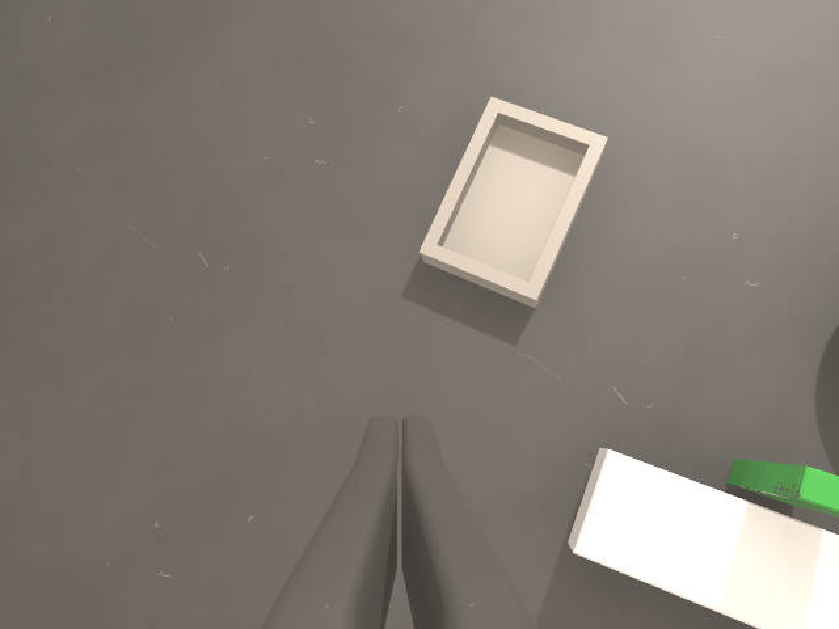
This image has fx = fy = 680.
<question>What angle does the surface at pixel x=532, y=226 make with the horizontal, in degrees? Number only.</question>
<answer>0</answer>
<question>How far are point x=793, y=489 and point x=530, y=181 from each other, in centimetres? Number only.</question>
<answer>18.5</answer>
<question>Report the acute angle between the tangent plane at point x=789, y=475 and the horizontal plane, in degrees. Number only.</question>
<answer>90</answer>
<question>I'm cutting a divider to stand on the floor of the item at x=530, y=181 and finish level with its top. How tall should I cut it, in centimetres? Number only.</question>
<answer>1.3</answer>
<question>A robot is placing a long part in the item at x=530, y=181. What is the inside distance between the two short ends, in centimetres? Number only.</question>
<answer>7.5</answer>
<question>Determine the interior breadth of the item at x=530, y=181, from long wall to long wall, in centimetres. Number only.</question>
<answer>4.9</answer>
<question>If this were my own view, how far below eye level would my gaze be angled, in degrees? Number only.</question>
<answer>77</answer>
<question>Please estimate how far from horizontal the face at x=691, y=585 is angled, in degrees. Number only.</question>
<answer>0</answer>
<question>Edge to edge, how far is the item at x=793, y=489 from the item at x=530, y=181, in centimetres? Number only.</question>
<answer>11.6</answer>
